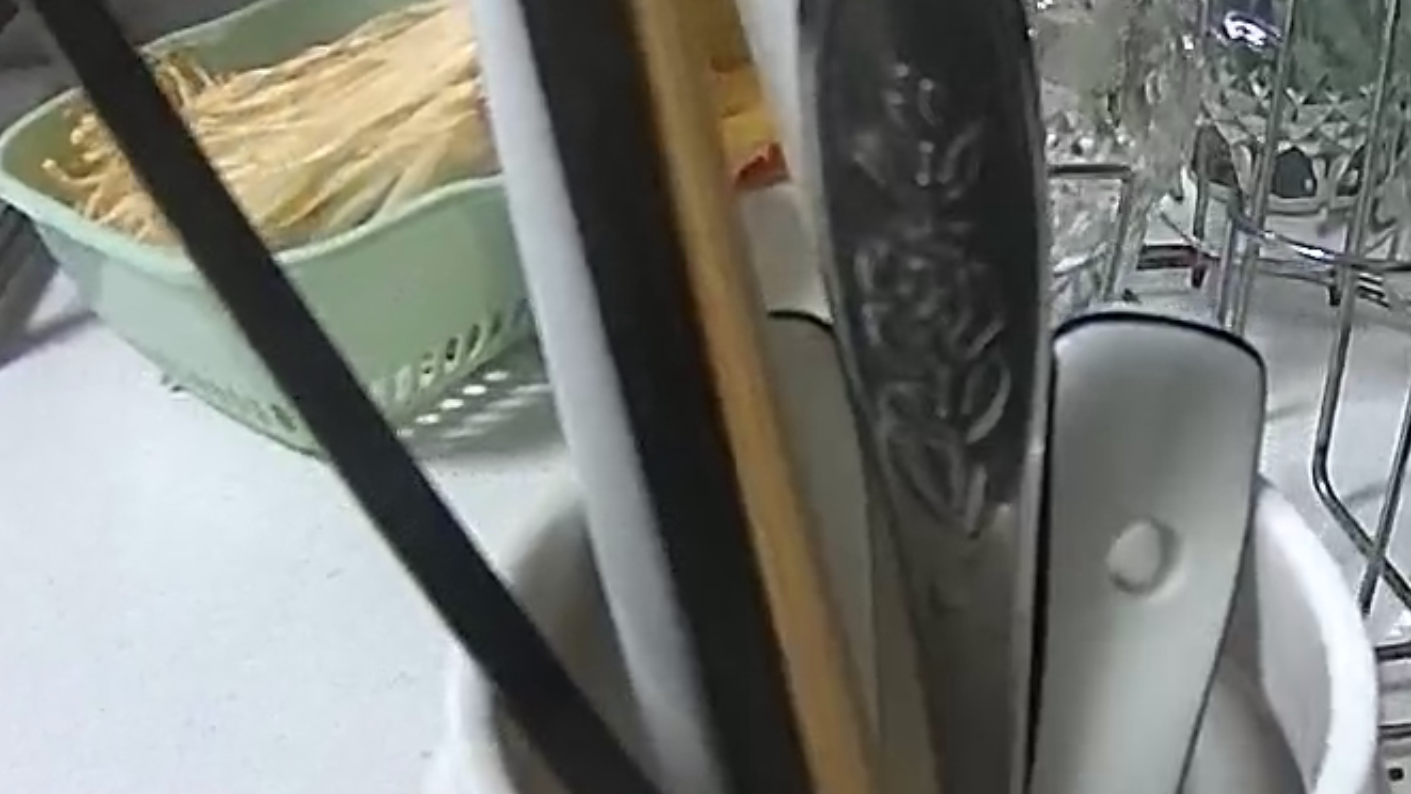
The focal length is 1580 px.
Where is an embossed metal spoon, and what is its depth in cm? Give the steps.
Position in the image: (914, 16)
Endpoints: (857, 423), (1044, 405)
Apparent size = sqrt((1044 - 857)^2 + (423 - 405)^2) = 188 px
True size: about 1.1 cm
Depth = focal length * true size / apparent size = 1580 * 1.1 / 188 = 9.2 cm
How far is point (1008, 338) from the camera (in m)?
0.09
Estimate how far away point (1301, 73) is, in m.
0.29
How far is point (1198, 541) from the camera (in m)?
0.11
